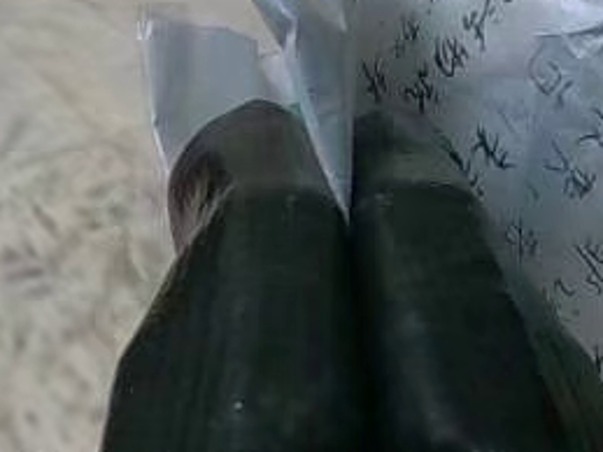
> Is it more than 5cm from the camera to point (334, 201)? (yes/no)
yes
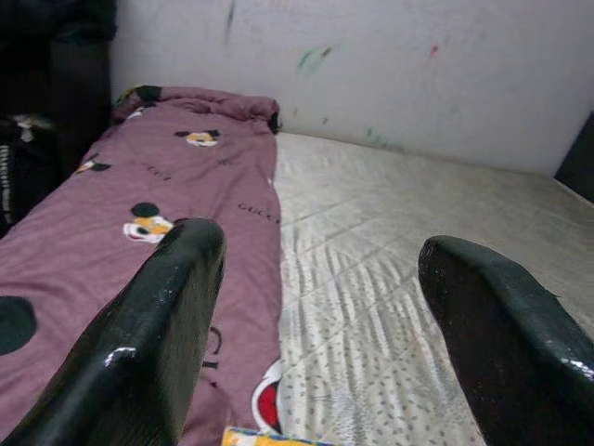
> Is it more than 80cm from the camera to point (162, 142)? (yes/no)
yes
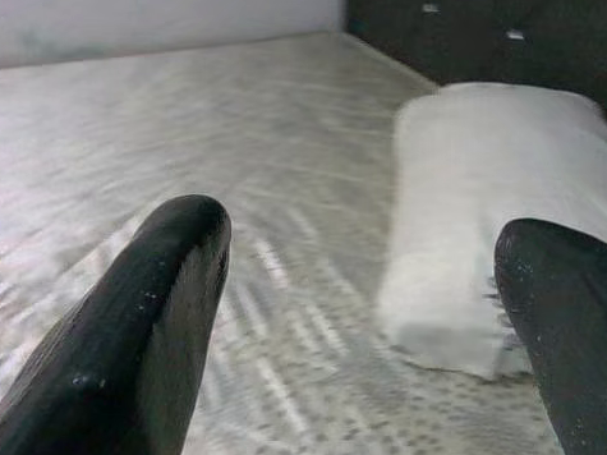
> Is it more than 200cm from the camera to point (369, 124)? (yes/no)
no
